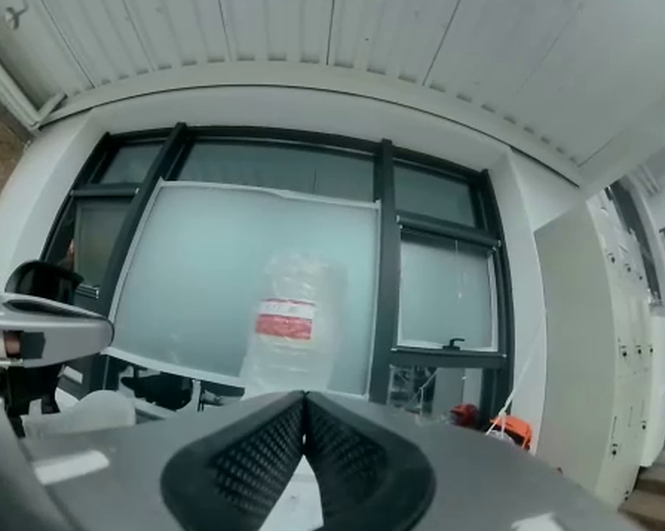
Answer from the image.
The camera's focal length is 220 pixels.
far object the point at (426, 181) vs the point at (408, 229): the point at (426, 181)
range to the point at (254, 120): 1.54 meters
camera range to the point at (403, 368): 1.25 meters
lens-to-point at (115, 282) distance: 1.03 meters
